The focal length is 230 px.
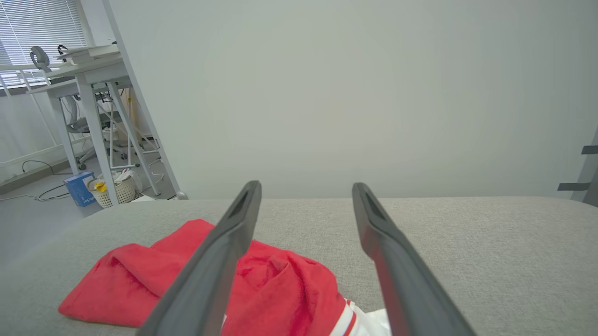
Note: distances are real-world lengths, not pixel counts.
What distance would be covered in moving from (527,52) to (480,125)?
14.6 cm

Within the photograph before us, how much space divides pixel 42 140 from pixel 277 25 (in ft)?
9.49

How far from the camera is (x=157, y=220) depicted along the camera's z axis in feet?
1.43

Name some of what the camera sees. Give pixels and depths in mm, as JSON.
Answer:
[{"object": "blue box", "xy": [81, 187], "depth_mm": 1358}]

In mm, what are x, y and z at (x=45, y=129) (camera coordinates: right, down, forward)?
(-2448, -374, 2112)

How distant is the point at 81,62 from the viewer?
78.9cm

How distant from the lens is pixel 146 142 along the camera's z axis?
2.62 meters

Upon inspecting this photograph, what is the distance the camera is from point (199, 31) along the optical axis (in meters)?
0.56

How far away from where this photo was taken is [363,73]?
0.49m

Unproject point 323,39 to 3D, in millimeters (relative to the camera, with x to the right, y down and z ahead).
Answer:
(54, -273, 486)

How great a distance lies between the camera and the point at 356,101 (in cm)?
52.1

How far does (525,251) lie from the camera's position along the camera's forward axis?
0.847ft

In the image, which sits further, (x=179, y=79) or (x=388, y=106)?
(x=179, y=79)

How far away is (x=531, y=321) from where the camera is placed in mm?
189

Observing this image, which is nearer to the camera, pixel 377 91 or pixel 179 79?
pixel 377 91

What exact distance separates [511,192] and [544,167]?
0.08 meters

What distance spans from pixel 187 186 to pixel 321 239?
0.65 metres

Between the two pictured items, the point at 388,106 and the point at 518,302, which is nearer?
the point at 518,302
